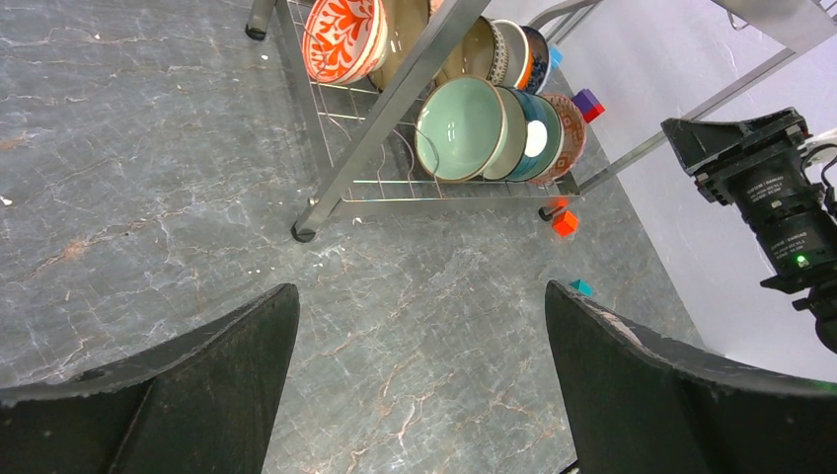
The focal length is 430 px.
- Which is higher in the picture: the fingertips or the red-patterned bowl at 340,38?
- the red-patterned bowl at 340,38
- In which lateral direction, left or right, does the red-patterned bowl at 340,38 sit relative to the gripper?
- left
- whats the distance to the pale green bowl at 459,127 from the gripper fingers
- 0.384 meters
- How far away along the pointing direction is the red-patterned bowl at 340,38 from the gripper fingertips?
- 0.378 meters
